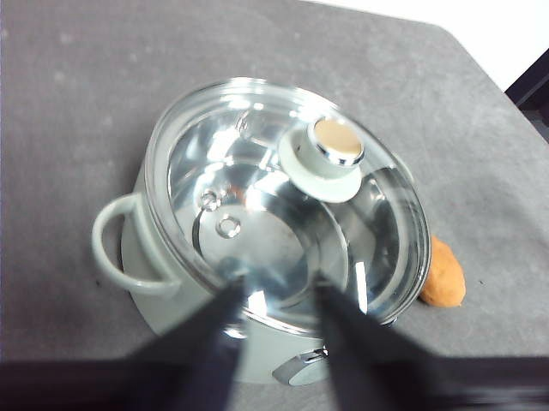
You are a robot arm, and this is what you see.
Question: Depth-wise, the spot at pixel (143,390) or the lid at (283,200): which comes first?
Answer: The spot at pixel (143,390) sits closer.

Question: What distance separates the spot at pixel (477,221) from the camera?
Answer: It's roughly 624 millimetres from the lens.

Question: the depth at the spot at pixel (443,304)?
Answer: Its depth is about 466 millimetres.

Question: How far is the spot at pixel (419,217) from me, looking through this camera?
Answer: Roughly 359 millimetres from the viewpoint.

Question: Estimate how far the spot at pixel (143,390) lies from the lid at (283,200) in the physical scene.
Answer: 398 millimetres

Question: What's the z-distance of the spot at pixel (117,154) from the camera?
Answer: Somewhere near 432 millimetres.

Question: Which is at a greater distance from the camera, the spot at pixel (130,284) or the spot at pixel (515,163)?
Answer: The spot at pixel (515,163) is deeper.

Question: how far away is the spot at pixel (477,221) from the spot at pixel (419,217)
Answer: ~324 millimetres

